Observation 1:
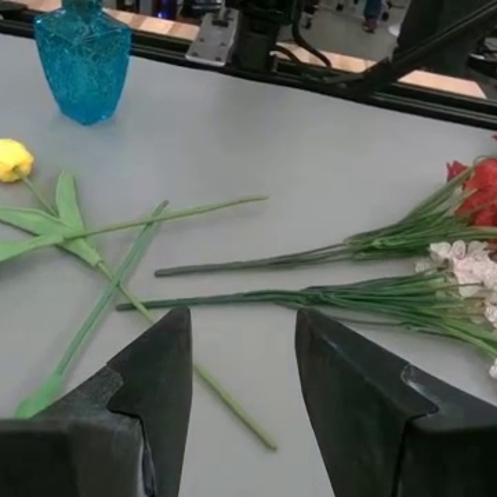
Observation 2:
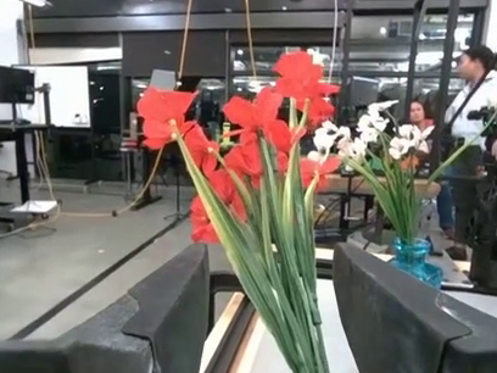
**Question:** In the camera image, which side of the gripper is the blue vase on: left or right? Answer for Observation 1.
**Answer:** left

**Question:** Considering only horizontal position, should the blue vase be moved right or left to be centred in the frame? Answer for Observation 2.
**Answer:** left

